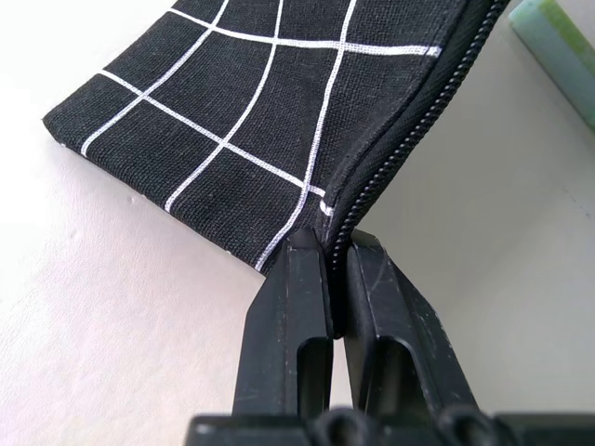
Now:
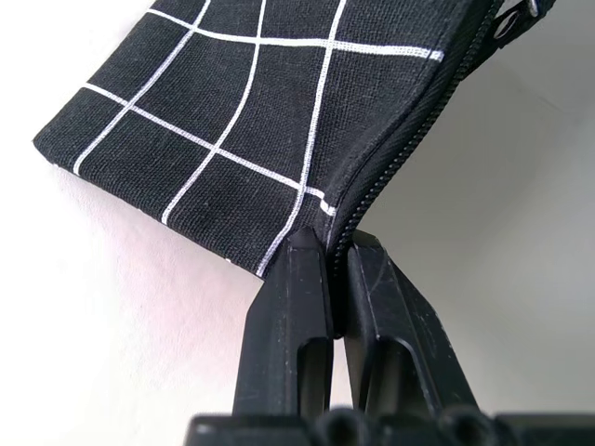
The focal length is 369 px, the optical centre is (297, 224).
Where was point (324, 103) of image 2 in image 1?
moved
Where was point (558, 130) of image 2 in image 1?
[579, 219]
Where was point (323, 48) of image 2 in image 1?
moved
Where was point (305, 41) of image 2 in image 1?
moved
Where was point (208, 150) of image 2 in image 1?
moved
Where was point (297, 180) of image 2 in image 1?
moved
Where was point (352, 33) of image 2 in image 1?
moved
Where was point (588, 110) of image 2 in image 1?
out of view
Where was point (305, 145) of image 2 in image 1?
moved
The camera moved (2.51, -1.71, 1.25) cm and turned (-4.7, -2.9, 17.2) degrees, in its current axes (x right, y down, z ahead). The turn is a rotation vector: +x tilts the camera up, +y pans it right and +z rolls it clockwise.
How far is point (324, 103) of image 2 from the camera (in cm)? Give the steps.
Match in image 1: it moved, so can't triangulate
Depth by eye ≈ 10.6 cm
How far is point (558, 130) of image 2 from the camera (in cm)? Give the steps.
Match in image 1: (579, 219)
Lens distortion: small
With the camera's turn undone = (579, 219) rotated by (4.7, 2.9, -17.2) degrees = (594, 97)
Shift in x = 594 − 558 = 36 px
Pixels from centre = 594 − 297 = 297 px
Depth = (focal length × move right − pixels from centre × move ahead) / shift = (369 × 2.51 − 297 × 1.25) / 36 = (926.19 − 371.25) / 36 = 554.94 / 36 = 15.4 cm
